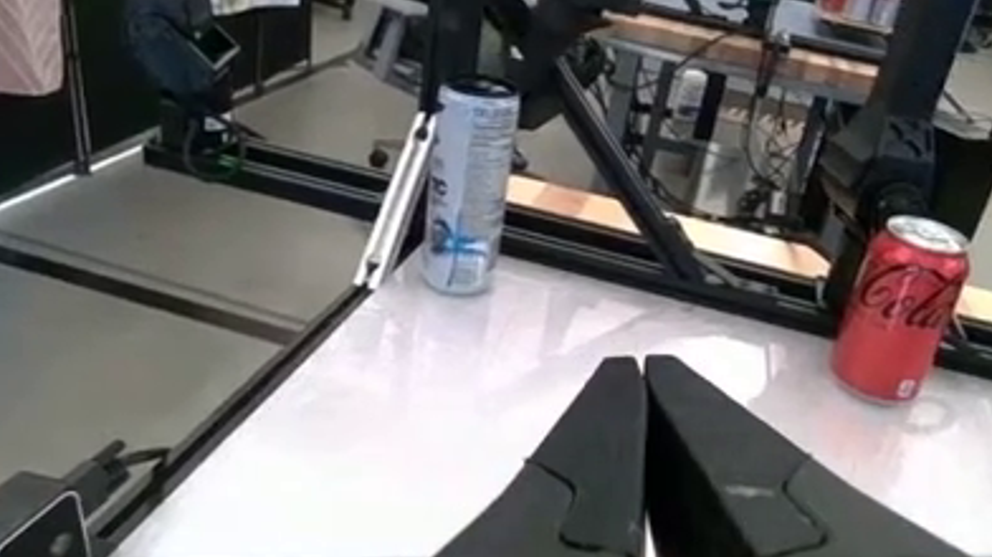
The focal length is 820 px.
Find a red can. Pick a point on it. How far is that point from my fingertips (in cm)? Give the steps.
Where the fingertips would meet: pixel (641, 402), depth ≈ 10.9 cm
Red can: pixel (914, 267), depth ≈ 54.9 cm
Forward = object depth - fingertip depth = 54.9 - 10.9 = 44.0 cm
Right of the fingertips ≈ 22.7 cm
Down from the fingertips ≈ -1.6 cm
Distance = √(forward² + right² + down²) = √(44.0² + 22.7² + (-1.6)²) = 49.5 cm
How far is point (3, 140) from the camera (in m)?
2.372
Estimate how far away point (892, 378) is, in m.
0.575
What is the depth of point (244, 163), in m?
0.766
